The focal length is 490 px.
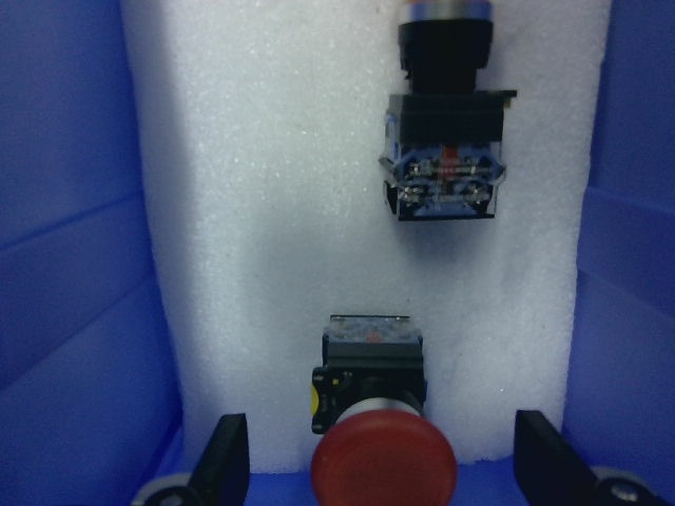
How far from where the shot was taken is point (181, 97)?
6.91 inches

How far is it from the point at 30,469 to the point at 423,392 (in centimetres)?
11.3

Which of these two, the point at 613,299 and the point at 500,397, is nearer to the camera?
the point at 613,299

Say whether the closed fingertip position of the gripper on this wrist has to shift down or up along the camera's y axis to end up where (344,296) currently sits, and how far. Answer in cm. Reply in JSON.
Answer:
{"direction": "up", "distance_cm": 4.1}

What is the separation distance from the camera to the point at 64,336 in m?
0.134

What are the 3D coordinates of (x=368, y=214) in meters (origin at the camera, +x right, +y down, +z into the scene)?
(0.011, -0.015, 0.187)

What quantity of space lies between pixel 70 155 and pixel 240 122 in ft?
0.196

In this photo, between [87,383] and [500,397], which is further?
[500,397]

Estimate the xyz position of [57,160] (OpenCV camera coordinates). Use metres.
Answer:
(-0.077, -0.026, 0.133)

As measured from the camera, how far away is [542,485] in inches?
4.96

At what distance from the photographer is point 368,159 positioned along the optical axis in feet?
0.596

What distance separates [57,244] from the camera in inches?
5.15

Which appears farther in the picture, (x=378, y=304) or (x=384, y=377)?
(x=378, y=304)

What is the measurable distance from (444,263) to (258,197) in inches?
3.00

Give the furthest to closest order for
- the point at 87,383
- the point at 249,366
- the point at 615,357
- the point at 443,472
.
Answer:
the point at 249,366
the point at 615,357
the point at 87,383
the point at 443,472

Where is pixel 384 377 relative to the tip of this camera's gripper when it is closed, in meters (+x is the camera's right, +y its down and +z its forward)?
(0.002, -0.017, 0.002)

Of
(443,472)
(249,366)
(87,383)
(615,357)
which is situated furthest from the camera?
(249,366)

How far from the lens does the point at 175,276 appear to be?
190 millimetres

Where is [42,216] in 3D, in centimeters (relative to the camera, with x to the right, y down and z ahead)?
(-7.7, -1.0, 12.6)

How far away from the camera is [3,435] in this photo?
0.111m

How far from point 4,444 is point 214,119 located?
0.118 meters

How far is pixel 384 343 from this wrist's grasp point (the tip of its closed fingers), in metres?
0.030

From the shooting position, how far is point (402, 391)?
0.159 m

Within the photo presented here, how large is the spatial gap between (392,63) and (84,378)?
14.4 cm

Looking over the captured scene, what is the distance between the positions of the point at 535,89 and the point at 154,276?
0.160 metres

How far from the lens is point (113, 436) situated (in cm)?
16.2

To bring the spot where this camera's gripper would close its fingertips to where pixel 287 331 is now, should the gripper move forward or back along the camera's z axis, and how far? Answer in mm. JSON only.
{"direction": "forward", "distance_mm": 37}
